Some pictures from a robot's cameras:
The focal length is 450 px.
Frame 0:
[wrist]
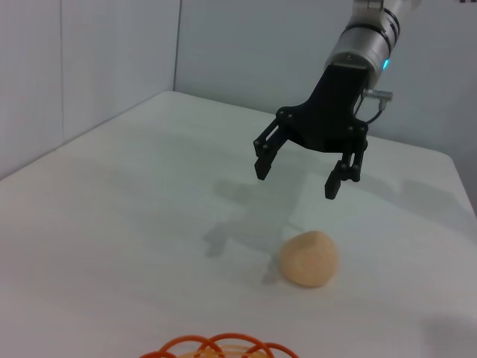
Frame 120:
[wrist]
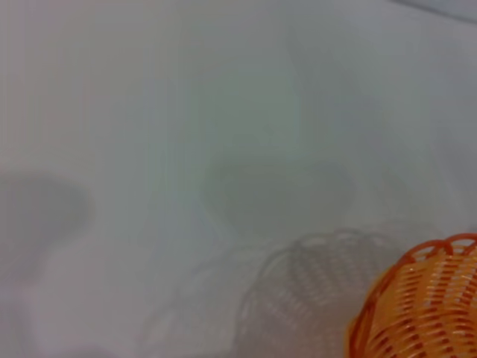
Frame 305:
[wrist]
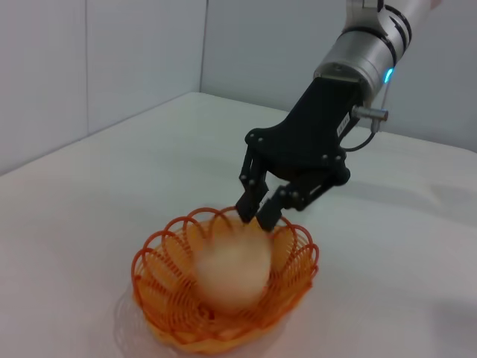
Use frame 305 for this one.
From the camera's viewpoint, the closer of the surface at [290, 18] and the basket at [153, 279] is the basket at [153, 279].
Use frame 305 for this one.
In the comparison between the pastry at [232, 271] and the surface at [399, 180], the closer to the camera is the pastry at [232, 271].
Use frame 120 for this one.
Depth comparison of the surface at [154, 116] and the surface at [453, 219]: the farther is the surface at [453, 219].
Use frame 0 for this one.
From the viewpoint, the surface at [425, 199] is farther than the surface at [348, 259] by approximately 0.174 m.
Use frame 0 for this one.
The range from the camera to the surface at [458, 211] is 0.667 m.
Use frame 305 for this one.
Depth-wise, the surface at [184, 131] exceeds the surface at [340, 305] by 0.349 m.
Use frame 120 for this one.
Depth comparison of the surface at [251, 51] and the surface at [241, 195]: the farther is the surface at [251, 51].
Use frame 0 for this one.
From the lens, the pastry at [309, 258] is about 0.444 m away.
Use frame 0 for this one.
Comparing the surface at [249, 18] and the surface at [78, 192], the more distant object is the surface at [249, 18].
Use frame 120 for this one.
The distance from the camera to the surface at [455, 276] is 0.278 m.
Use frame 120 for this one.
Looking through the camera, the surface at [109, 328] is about 0.203 m away.
